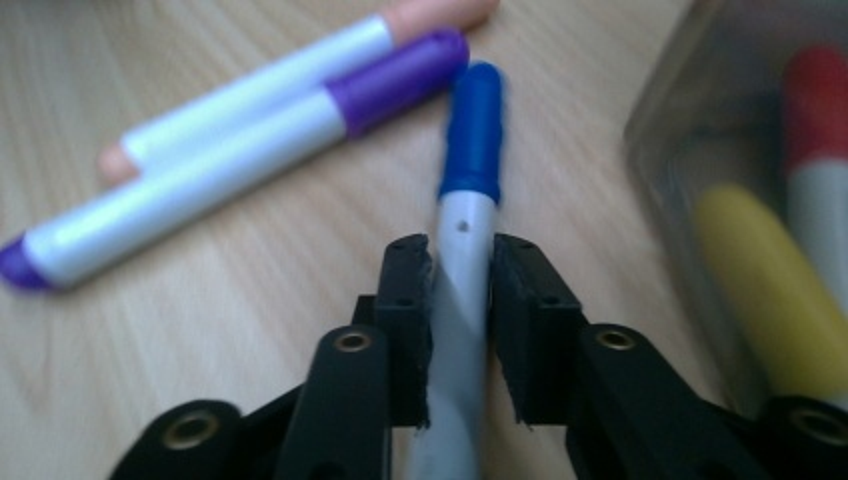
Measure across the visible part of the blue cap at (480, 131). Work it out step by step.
Real size ≈ 1.5 cm
Endpoints: (449, 127), (501, 134)
Size in the image = √((501 - 449)² + (134 - 127)²) = 52 px
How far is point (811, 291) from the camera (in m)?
0.087
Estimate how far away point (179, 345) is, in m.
0.106
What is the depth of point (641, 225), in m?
0.124
